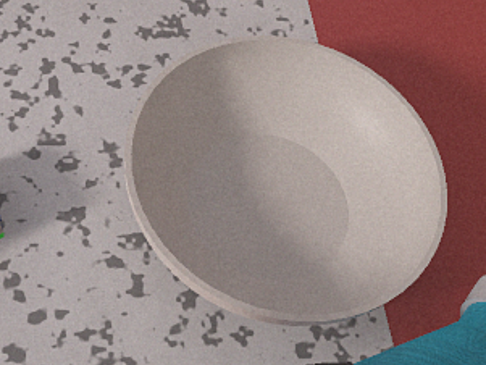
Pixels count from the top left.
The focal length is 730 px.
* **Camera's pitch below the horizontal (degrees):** 57
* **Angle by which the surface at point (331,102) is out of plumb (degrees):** 43
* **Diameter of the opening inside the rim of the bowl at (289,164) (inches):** 5
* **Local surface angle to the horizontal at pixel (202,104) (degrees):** 42
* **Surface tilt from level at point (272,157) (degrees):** 0
